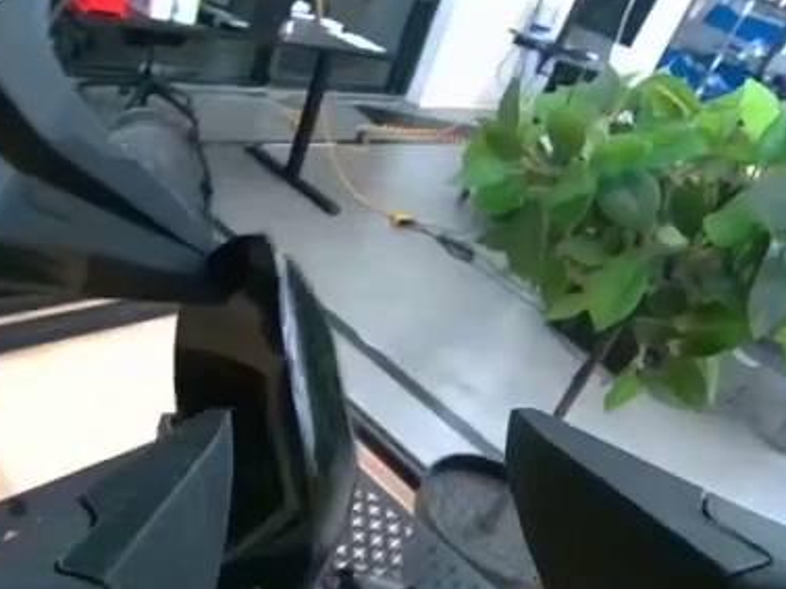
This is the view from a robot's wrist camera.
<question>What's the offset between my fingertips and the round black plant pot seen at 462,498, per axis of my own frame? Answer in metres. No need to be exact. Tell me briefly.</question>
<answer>Head 0.10m right, 0.26m down and 0.35m forward.</answer>
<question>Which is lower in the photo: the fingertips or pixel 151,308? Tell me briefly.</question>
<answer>The fingertips are lower in the photo.</answer>
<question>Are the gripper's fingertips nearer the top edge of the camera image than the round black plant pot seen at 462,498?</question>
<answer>Yes.</answer>
